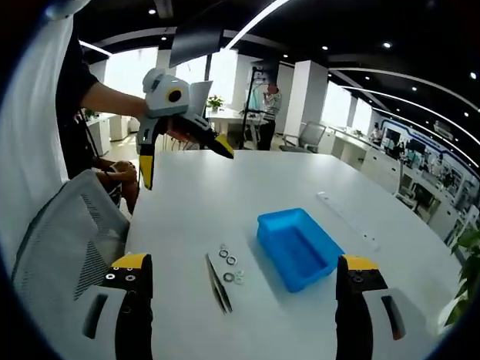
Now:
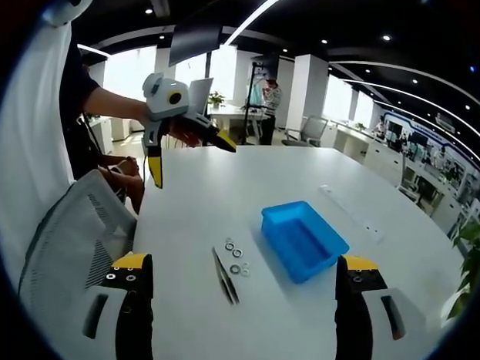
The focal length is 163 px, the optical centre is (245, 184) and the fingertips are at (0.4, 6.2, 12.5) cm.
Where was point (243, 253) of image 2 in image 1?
[238, 260]
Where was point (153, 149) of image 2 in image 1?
[146, 148]
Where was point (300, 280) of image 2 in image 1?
[295, 289]
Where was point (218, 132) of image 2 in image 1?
[216, 136]
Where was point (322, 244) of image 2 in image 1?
[319, 253]
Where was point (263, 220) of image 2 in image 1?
[259, 227]
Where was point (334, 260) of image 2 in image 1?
[331, 269]
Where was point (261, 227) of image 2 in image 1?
[257, 234]
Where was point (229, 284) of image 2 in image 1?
[222, 292]
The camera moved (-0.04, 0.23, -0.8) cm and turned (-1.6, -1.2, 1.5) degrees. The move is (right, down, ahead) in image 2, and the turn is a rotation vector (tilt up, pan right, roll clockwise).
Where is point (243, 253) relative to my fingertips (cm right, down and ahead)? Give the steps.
Same point in image 1: (238, 260)
Lens distortion: small
Without the rotation = (238, 260) rotated by (1.6, 1.2, -1.5) degrees = (243, 255)
Disparity in y = 255 - 253 = 2 px, too small to triangulate
Estimated depth ≈ 29.4 cm
Right of the camera ≈ -0.4 cm
Down from the camera ≈ 13.3 cm
Offset = (right, down, depth) - fingertips = (-0.4, 13.3, 29.4) - (0.4, 6.2, 12.5) = (-0.8, 7.1, 16.9) cm
Between the fingers? no
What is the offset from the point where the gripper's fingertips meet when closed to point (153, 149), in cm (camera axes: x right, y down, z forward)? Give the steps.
Same point in image 1: (146, 148)
Lens distortion: too large to triangulate
Estimated depth ≈ 24.0 cm
Right of the camera ≈ -15.6 cm
Down from the camera ≈ -5.8 cm
Offset = (right, down, depth) - fingertips = (-15.6, -5.8, 24.0) - (0.4, 6.2, 12.5) = (-16.0, -12.0, 11.5) cm
Between the fingers? no
